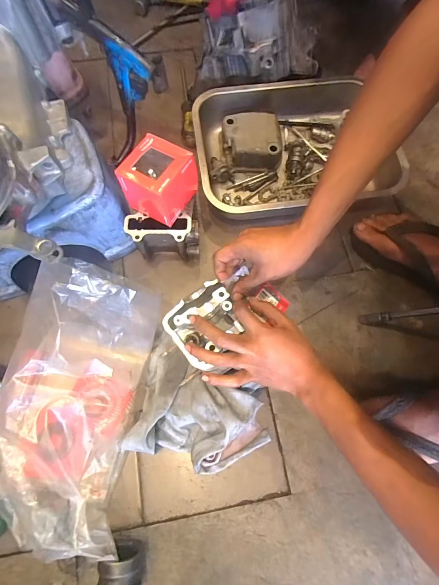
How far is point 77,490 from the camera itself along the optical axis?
13.72 inches

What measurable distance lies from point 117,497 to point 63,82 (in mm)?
762

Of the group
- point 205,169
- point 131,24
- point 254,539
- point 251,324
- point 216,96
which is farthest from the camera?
point 131,24

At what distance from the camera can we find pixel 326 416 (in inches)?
13.08

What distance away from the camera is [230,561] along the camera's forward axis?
15.16 inches

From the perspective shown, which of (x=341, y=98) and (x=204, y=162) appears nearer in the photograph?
(x=204, y=162)

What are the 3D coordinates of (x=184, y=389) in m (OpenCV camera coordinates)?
(-0.050, 0.139, 0.422)

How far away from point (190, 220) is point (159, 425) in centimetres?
30.0

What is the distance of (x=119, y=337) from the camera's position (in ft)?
1.313

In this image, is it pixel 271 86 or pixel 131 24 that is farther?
pixel 131 24

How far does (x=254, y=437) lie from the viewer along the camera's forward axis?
0.431 m

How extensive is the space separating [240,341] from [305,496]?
253mm

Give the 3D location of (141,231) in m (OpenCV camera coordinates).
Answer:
(-0.115, -0.090, 0.437)

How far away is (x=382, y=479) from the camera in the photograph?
29.0 cm

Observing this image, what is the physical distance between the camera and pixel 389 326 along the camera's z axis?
1.581 ft

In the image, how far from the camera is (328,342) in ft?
1.552

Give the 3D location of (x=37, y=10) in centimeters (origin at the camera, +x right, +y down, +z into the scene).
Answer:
(-25.7, -39.9, 41.7)

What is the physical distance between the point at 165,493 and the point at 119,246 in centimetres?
38.1

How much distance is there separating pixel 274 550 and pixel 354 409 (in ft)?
0.770

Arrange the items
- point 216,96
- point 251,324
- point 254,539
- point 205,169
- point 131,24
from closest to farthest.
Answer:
point 251,324
point 254,539
point 205,169
point 216,96
point 131,24

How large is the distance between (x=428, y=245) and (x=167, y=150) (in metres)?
0.418

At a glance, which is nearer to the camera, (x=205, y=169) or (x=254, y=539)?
(x=254, y=539)

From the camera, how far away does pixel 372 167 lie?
0.311 metres
